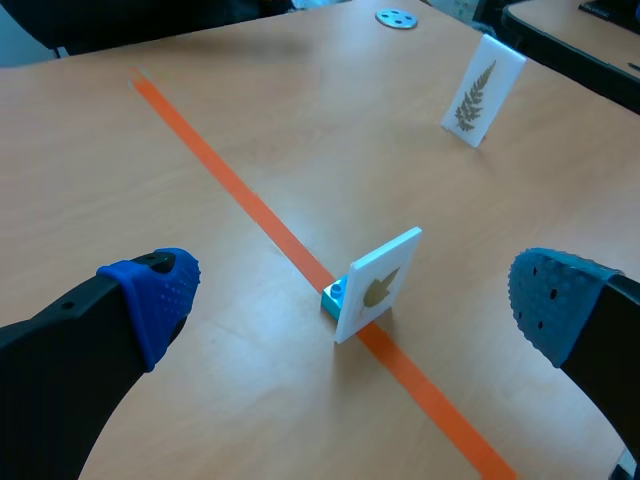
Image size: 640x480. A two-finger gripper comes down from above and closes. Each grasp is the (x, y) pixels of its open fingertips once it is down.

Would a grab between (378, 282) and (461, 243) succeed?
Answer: No

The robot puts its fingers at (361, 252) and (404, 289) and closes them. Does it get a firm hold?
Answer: Yes

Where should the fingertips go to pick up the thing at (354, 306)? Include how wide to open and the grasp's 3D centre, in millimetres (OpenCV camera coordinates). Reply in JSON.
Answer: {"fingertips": [[330, 296], [425, 256]], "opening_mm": 80, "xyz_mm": [39, 18, 270]}

